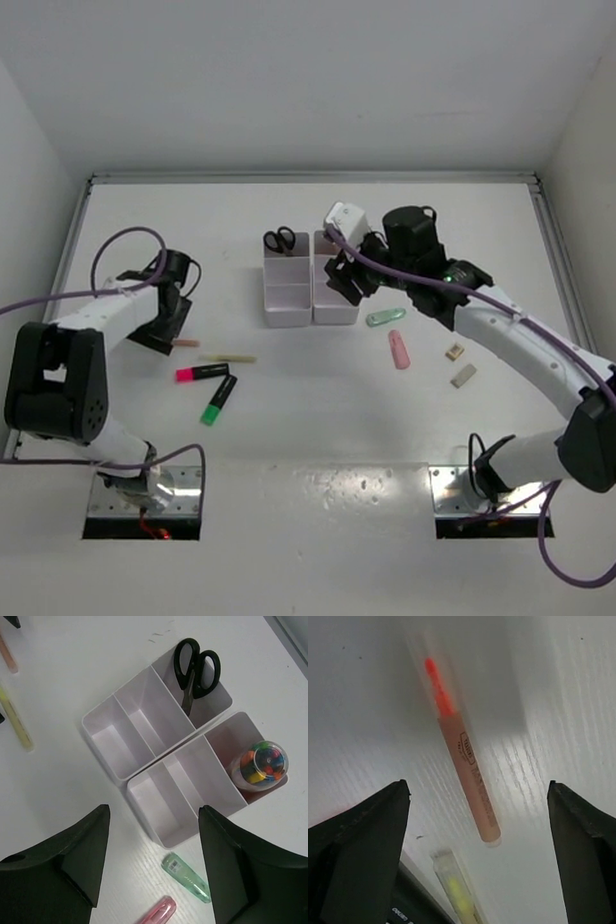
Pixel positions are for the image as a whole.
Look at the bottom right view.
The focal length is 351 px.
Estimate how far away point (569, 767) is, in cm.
19.0
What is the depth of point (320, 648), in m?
0.149
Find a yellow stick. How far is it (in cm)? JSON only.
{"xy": [462, 906], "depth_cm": 21.1}
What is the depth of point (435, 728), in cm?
17.0
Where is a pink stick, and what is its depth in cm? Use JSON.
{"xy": [462, 754], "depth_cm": 17.4}
